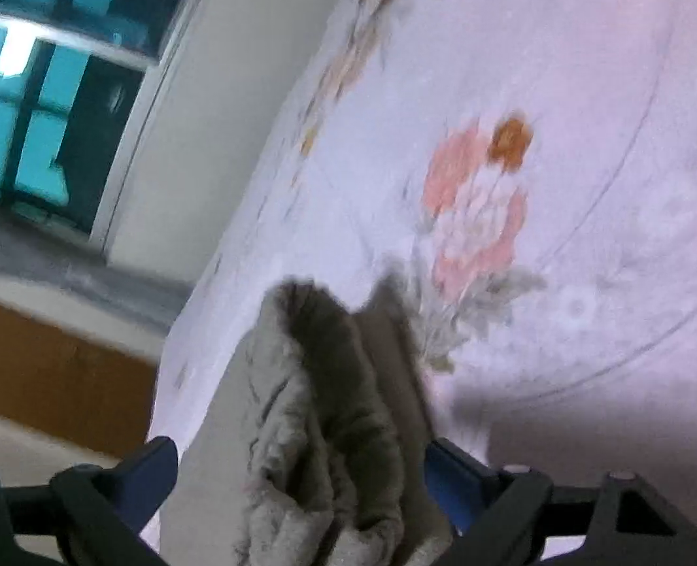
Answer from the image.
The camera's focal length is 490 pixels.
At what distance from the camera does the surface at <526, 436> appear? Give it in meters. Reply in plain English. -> The depth of the surface at <526, 436> is 0.152 meters.
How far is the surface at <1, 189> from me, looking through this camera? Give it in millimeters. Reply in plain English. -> The distance from the camera to the surface at <1, 189> is 1776 millimeters.
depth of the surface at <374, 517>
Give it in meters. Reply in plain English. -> Looking through the camera, the surface at <374, 517> is about 0.143 meters away.
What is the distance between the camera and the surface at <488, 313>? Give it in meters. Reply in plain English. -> Seen from the camera, the surface at <488, 313> lies at a depth of 0.197 meters.
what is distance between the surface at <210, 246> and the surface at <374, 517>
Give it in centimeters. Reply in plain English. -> The real-world distance between the surface at <210, 246> and the surface at <374, 517> is approximately 190.4 centimeters.
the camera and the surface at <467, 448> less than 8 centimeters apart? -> nope
